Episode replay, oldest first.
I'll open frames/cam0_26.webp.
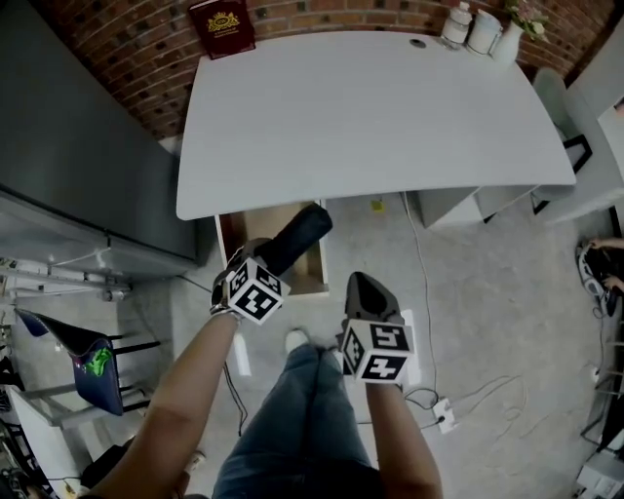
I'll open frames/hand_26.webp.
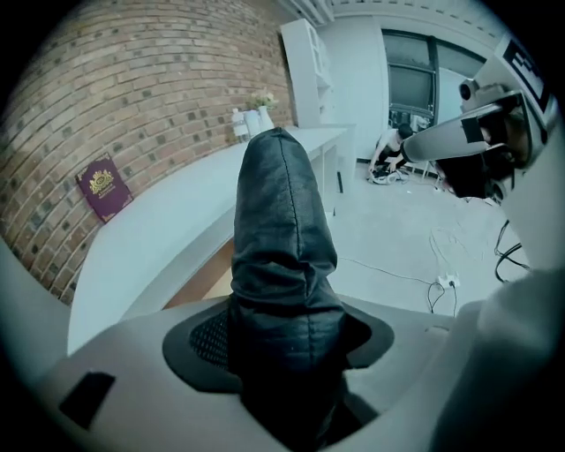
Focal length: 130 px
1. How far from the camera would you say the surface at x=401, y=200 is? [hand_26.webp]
approximately 1271 mm
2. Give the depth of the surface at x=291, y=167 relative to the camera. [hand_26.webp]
approximately 103 mm
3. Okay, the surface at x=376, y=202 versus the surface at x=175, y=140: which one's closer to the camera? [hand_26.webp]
the surface at x=175, y=140
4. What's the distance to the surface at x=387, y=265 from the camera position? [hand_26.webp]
approximately 796 mm
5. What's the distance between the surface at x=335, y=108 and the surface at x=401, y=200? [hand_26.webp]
approximately 1784 mm
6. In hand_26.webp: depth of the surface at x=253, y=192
approximately 98 mm
